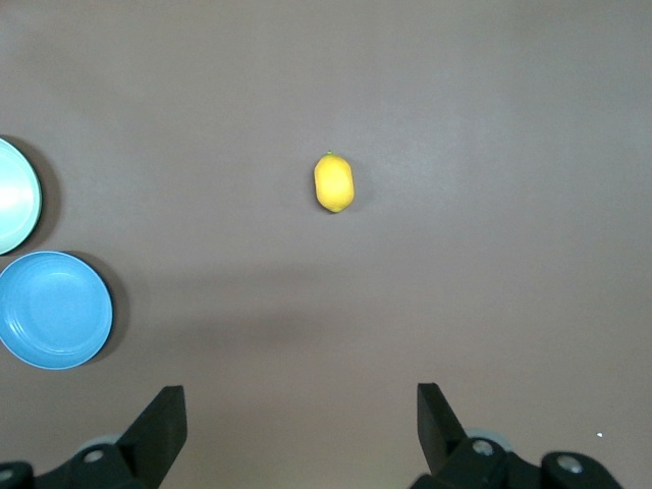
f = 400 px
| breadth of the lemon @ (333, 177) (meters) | 0.06 |
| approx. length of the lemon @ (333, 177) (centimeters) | 9 |
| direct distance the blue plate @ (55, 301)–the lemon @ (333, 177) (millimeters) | 515 |
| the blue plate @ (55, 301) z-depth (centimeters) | 66 |
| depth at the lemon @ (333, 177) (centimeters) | 59 |
